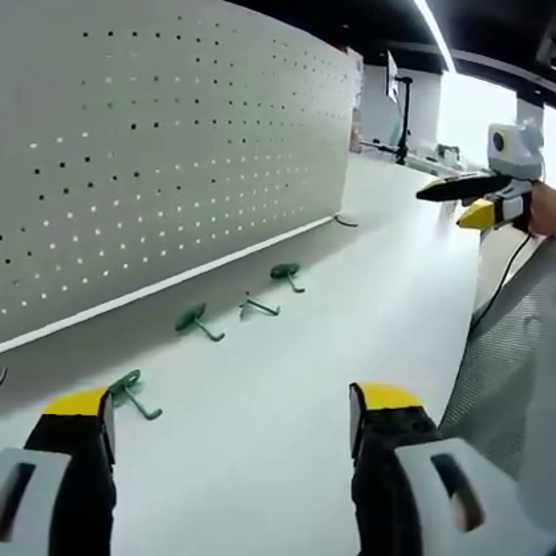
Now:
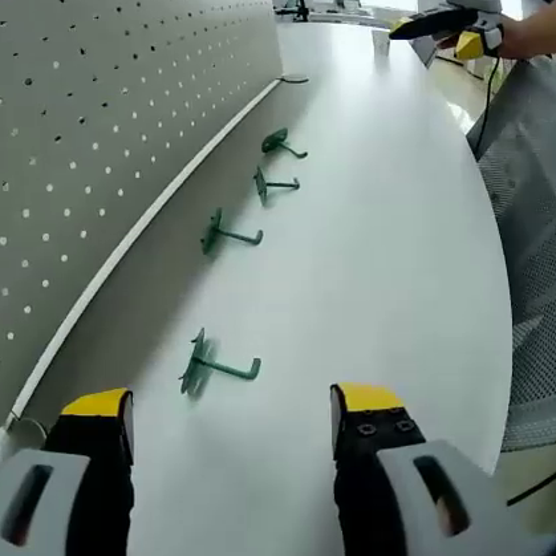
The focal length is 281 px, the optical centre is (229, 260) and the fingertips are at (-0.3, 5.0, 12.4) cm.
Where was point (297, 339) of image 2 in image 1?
[198, 414]
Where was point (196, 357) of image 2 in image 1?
[125, 387]
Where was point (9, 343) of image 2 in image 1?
[20, 307]
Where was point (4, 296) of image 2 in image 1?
[35, 278]
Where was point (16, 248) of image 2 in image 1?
[58, 256]
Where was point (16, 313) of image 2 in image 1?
[35, 293]
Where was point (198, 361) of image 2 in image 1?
[124, 390]
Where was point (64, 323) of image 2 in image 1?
[60, 321]
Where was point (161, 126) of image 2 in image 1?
[198, 225]
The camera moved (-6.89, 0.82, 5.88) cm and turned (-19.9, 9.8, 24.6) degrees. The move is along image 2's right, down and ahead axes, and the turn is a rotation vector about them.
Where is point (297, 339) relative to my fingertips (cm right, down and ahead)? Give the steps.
Same point in image 1: (198, 414)
Lens distortion: significant, but it mostly cancels in the depth
Without the rotation = (198, 414) rotated by (19.9, -9.8, -24.6) degrees = (197, 316)
Parallax in x = 197 - 297 = -100 px
Pixels from centre = 197 - 229 = -32 px
Depth = (focal length * move right - pixels from centre * move ahead) / parallax = (281 * (-6.89) - (-32) * 5.88) / (-100) = (-1936.09 - (-188.16)) / (-100) = -1747.93 / (-100) = 17.5 cm
Right of the camera ≈ 4.5 cm
Down from the camera ≈ 5.1 cm
Offset = (right, down, depth) - fingertips = (4.5, 5.1, 17.5) - (-0.3, 5.0, 12.4) = (4.8, 0.1, 5.1) cm
Between the fingers? no
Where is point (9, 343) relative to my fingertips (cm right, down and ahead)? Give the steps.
Same point in image 1: (20, 307)
Lens distortion: too large to triangulate
Depth by eye ≈ 15.9 cm
Right of the camera ≈ -16.8 cm
Down from the camera ≈ 6.3 cm
Offset = (right, down, depth) - fingertips = (-16.8, 6.3, 15.9) - (-0.3, 5.0, 12.4) = (-16.5, 1.3, 3.5) cm
Between the fingers? no
